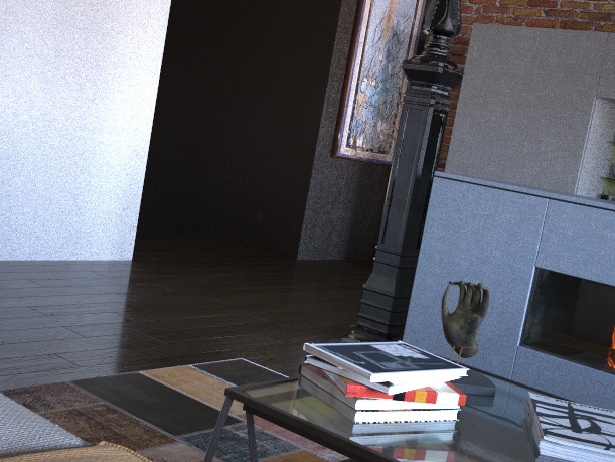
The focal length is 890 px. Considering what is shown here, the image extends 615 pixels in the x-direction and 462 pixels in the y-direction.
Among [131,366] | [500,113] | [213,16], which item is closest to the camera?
[131,366]

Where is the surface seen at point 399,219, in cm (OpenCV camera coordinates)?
(39, -5, 379)

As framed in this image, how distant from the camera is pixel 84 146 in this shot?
4771 millimetres

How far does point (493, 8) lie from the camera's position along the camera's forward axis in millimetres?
6671

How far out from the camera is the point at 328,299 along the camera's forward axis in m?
5.03

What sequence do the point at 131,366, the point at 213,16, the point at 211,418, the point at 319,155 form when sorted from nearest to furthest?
the point at 211,418 → the point at 131,366 → the point at 319,155 → the point at 213,16

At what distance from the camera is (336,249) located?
22.0ft

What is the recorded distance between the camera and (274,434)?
264 cm

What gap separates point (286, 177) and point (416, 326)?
3077 millimetres

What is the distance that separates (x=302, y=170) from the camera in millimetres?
6348

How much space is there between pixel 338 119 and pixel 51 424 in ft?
16.6

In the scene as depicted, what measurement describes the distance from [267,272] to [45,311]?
2.11m

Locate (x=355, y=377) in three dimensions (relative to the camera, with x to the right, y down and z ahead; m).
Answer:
(0.09, 0.27, 1.62)

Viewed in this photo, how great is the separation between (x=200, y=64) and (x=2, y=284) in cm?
343

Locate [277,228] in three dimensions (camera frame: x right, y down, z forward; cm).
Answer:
(-22, -1, 648)

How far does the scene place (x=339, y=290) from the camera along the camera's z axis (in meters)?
5.40

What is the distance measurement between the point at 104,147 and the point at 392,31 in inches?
104

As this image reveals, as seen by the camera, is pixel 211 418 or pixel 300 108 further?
pixel 300 108

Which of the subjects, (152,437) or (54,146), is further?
(54,146)

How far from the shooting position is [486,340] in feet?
10.9

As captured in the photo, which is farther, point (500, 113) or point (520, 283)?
point (500, 113)

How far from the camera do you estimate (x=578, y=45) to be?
552 centimetres

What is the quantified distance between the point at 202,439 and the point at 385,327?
4.76 feet
